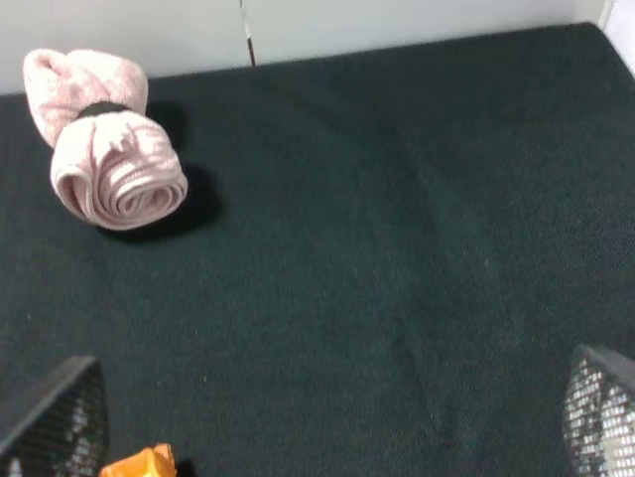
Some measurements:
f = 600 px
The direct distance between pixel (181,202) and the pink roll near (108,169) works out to 7 cm.
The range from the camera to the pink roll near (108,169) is 46 cm.
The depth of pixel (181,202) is 52 cm.
